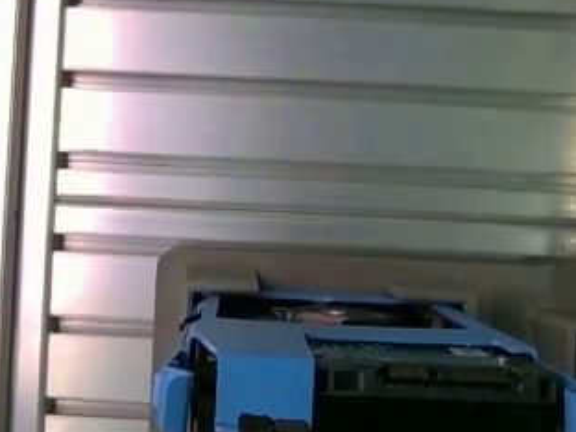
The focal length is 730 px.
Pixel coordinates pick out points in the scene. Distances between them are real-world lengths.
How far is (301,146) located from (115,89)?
0.095 meters

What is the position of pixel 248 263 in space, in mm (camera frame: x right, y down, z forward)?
(-19, 22, 351)

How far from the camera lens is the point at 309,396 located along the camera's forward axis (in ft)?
0.656

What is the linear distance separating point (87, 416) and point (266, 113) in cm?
17.0

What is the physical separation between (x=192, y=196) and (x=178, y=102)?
46 millimetres

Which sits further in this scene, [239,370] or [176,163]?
[176,163]

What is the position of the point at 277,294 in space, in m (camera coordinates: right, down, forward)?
(-0.005, 0.035, 0.332)

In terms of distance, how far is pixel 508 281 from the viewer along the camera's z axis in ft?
1.183

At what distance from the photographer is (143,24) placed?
1.141ft

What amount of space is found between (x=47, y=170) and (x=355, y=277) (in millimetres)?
157

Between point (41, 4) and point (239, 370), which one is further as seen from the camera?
point (41, 4)

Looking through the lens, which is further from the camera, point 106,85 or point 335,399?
point 106,85

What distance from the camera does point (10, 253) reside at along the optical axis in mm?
352

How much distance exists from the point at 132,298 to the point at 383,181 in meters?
0.134

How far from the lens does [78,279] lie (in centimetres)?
35.1

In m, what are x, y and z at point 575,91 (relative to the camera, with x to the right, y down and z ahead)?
(0.140, -0.061, 0.365)

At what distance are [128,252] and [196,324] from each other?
0.407 feet

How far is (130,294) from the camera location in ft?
1.157

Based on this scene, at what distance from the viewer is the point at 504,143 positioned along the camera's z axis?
1.192ft

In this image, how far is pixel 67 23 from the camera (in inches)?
13.57

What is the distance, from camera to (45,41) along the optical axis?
34.4cm
